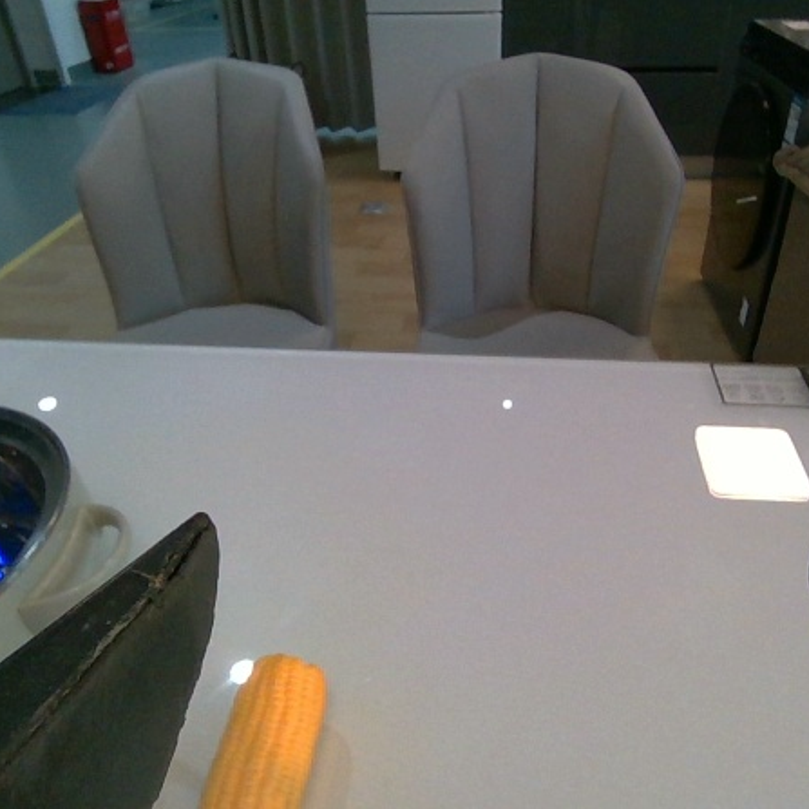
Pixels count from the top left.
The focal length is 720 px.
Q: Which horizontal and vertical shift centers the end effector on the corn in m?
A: Left 0.105 m, then down 0.278 m.
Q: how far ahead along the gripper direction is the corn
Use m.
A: ~0.141 m.
